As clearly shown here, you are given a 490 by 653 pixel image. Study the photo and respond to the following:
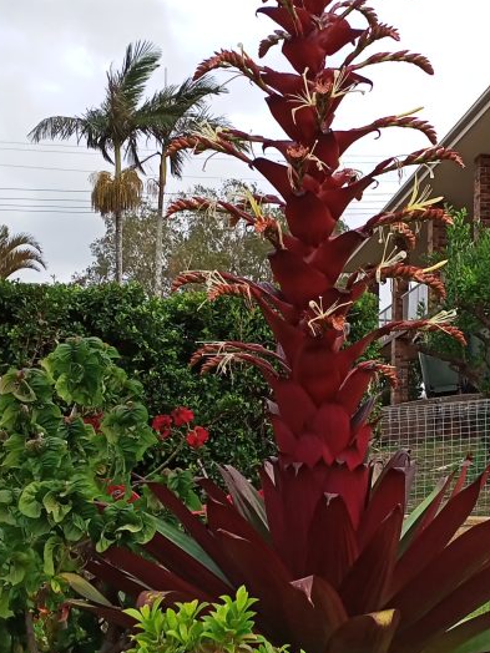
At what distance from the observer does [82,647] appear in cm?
299

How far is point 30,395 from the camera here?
2663 mm

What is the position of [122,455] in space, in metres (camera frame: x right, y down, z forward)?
(-0.37, 0.39, 2.77)

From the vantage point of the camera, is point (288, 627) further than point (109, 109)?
No

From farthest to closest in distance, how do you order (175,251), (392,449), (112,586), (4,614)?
(175,251) → (392,449) → (112,586) → (4,614)

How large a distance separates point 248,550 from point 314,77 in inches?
50.4

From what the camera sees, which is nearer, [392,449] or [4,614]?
[4,614]

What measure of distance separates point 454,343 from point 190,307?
8.03 meters

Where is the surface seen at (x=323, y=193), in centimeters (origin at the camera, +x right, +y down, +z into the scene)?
(21, -35, 245)

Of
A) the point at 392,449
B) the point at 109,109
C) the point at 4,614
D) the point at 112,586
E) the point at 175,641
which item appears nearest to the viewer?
the point at 175,641

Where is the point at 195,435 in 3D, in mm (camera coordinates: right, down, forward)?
(-183, 404, 3341)

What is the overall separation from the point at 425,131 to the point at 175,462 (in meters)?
5.45

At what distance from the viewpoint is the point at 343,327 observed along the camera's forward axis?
7.70ft

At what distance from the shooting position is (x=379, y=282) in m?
2.54

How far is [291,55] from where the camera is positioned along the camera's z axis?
2.56m

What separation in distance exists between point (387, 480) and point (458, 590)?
35 centimetres

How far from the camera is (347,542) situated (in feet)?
7.48

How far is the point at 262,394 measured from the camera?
7.77 m

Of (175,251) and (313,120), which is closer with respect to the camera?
(313,120)

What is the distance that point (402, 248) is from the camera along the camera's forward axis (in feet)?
8.10

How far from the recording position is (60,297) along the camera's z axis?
7824 millimetres

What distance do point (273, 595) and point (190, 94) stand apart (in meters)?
28.1

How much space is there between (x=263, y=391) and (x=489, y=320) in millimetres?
6093
